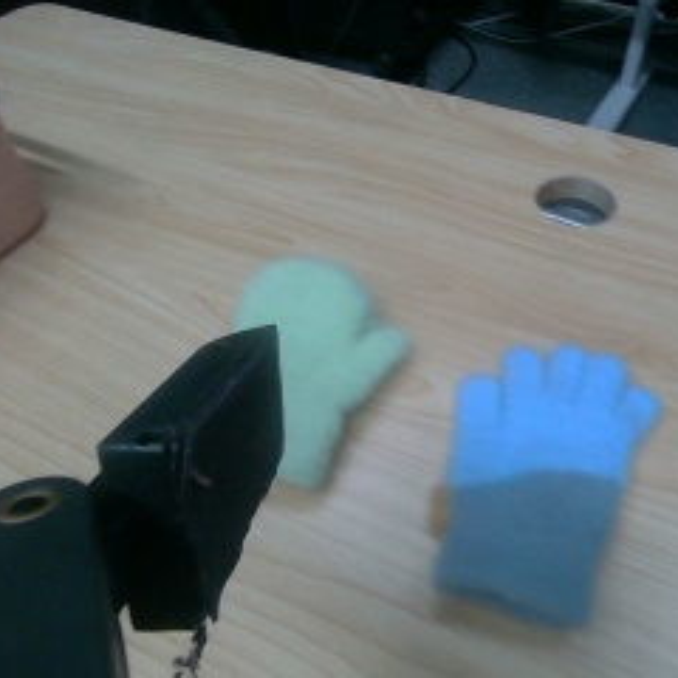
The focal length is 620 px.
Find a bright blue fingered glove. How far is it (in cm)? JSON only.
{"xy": [543, 467], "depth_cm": 24.9}
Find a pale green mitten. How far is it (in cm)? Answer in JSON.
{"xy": [317, 354], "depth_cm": 27.5}
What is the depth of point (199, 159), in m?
0.406
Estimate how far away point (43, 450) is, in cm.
26.8
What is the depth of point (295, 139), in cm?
42.0
